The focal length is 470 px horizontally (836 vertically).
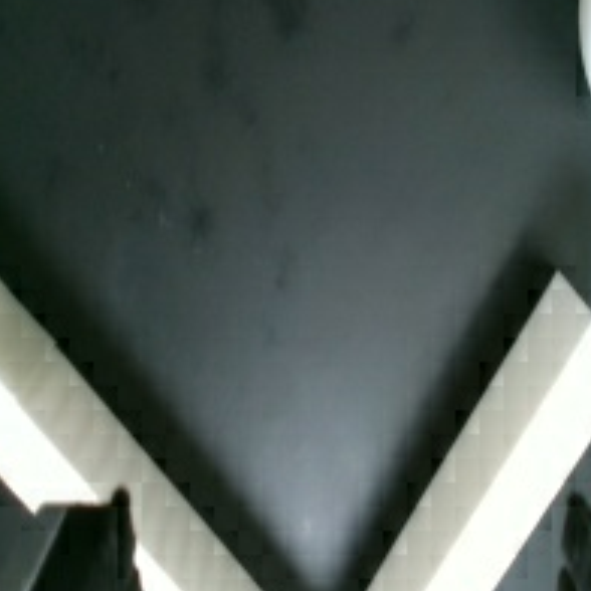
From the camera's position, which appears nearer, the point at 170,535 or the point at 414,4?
the point at 414,4

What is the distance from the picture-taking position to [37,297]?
20.5cm

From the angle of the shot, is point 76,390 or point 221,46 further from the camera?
point 76,390

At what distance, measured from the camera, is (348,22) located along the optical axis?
18.0 cm

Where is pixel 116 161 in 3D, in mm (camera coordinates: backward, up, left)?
(-193, 30, 71)

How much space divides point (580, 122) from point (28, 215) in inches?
8.74

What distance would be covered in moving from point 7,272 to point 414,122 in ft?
0.561

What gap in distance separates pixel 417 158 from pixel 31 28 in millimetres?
151

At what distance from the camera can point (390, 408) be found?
0.210 metres

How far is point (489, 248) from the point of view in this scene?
0.638ft

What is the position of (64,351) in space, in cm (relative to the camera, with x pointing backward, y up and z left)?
(-20.9, -1.3, 9.8)

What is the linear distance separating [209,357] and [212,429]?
20 mm

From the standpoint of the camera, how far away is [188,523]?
0.701 feet

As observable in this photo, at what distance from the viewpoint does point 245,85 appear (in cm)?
18.6

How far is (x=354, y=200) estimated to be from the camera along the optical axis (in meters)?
0.193

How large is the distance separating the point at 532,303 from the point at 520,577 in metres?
0.079

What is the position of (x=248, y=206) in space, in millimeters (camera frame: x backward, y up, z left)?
(-195, 20, 19)

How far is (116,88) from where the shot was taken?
0.188 m

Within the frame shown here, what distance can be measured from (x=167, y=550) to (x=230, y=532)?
1.33 inches

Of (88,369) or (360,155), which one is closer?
(360,155)

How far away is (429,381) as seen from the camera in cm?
20.7
